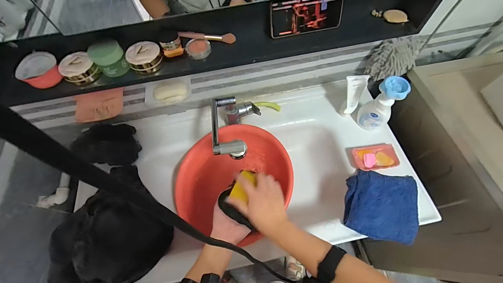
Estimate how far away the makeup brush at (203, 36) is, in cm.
49.9
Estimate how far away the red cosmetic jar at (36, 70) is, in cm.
48.2
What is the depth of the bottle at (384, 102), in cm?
65.6
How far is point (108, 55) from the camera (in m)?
0.446
